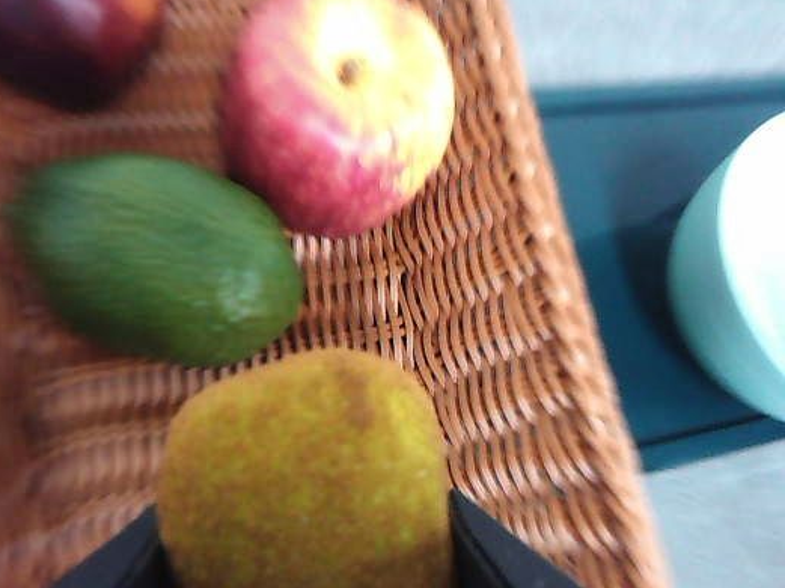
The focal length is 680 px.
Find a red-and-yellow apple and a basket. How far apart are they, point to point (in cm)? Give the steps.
Red-and-yellow apple: pixel (339, 106), depth ≈ 18.3 cm
Basket: pixel (531, 365), depth ≈ 20.1 cm
Offset across the image ≈ 9.0 cm
Depth offset = 20.1 − 18.3 = 1.8 cm
Distance = √(offset across the image² + depth offset²) = √(9.0² + 1.8²) = 9.2 cm
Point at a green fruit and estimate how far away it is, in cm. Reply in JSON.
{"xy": [157, 258], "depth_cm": 18.1}
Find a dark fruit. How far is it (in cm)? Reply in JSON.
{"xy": [62, 33], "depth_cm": 19.2}
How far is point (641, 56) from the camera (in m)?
0.314
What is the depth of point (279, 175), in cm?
19.3
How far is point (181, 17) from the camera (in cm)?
24.4
